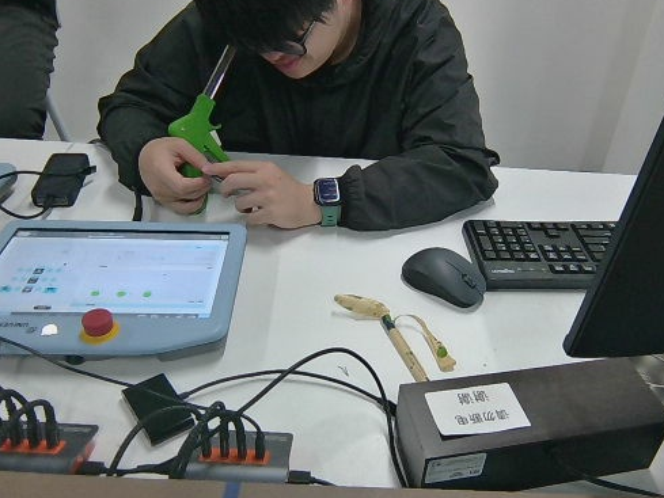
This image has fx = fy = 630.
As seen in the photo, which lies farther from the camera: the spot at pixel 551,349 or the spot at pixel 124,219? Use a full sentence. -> In this photo, of the spot at pixel 551,349 and the spot at pixel 124,219, the more distant one is the spot at pixel 124,219.
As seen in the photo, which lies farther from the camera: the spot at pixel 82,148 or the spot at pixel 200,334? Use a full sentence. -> In this photo, of the spot at pixel 82,148 and the spot at pixel 200,334, the more distant one is the spot at pixel 82,148.
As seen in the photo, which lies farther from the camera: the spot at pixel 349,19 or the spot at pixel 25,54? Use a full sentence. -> In this photo, of the spot at pixel 349,19 and the spot at pixel 25,54, the more distant one is the spot at pixel 25,54.
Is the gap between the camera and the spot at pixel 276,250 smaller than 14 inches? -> no
